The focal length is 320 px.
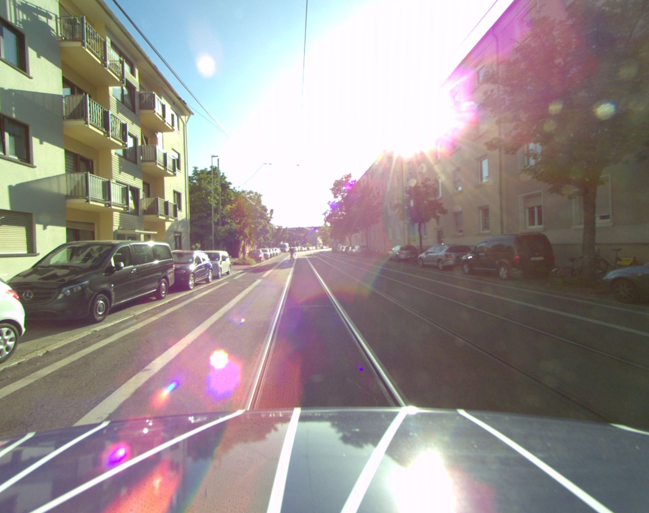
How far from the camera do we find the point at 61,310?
19.6 feet

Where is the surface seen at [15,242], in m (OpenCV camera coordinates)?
(-9.06, -0.39, 8.55)

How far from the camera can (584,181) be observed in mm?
10364

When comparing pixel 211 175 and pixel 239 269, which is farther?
pixel 211 175

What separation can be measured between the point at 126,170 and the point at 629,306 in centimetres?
1854

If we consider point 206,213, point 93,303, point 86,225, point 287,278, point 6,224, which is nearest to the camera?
point 93,303

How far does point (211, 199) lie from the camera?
1144 inches

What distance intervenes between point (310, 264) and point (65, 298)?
23.3 meters

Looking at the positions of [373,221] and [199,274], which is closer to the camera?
[199,274]

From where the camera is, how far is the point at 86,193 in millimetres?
10438

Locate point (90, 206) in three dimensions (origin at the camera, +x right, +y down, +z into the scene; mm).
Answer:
(-8490, -1816, 10760)

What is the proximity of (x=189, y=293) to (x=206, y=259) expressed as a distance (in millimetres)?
2869

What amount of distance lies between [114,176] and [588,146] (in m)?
17.7

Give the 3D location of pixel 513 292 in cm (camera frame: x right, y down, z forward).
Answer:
(629, 120, 1139)

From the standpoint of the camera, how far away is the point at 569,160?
427 inches

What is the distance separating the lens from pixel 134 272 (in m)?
8.19

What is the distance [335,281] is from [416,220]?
38.2 ft

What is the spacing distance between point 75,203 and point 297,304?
8596 millimetres

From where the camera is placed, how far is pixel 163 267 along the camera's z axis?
979cm

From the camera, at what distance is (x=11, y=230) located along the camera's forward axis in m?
8.41

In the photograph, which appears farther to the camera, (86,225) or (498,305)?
(86,225)

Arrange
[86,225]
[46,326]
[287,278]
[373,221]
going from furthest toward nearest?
[373,221], [287,278], [86,225], [46,326]

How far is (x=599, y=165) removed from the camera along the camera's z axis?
995 cm
